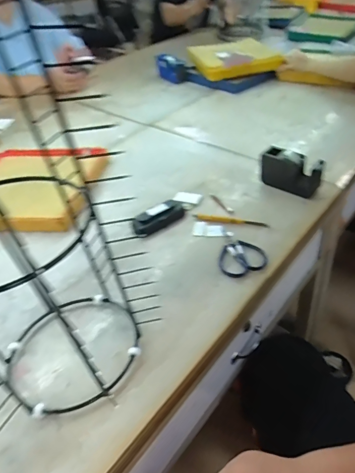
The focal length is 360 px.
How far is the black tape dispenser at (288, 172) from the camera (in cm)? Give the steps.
Edges: (260, 162), (321, 182)
Actual span ≈ 13.6 cm
Apparent span = √((321 − 260)² + (182 − 162)²) = 64 px
Distance = focal length × actual span / apparent span = 360 × 13.6 / 64 = 76.5 cm
